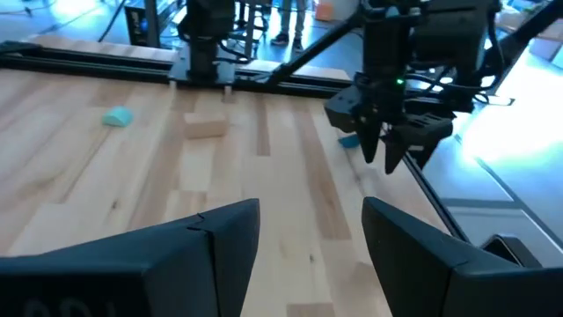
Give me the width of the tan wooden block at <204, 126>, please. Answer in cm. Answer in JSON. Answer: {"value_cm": 4}
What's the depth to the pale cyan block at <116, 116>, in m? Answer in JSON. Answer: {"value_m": 0.44}
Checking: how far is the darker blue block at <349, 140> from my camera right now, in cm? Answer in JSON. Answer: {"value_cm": 50}
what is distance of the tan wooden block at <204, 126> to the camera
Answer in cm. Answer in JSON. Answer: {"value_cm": 45}
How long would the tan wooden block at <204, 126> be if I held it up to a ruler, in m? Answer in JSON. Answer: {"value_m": 0.06}
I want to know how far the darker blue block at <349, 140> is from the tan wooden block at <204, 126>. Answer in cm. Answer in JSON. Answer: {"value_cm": 25}
